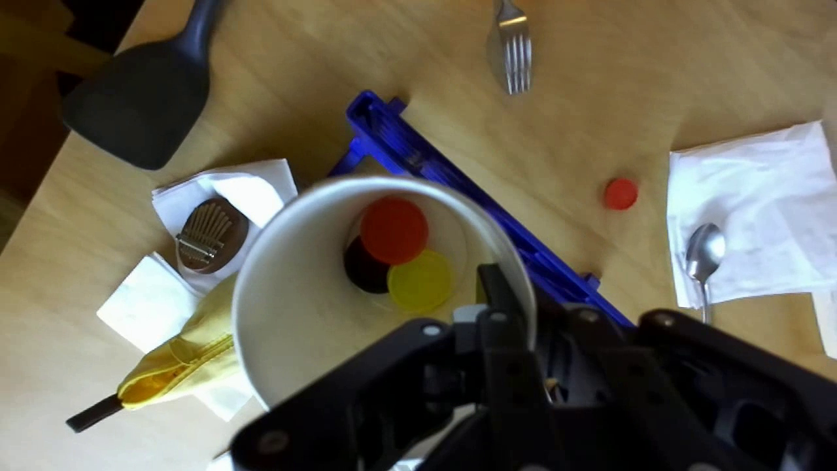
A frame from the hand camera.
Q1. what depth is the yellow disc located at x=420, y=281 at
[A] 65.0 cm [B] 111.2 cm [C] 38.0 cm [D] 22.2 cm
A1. D

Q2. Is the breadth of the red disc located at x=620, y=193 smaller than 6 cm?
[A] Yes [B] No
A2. A

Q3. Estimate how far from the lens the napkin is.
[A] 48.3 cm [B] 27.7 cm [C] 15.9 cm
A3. A

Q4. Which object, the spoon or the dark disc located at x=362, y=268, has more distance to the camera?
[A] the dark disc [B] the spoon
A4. B

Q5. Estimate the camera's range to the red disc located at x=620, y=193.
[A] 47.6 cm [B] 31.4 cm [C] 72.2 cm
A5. A

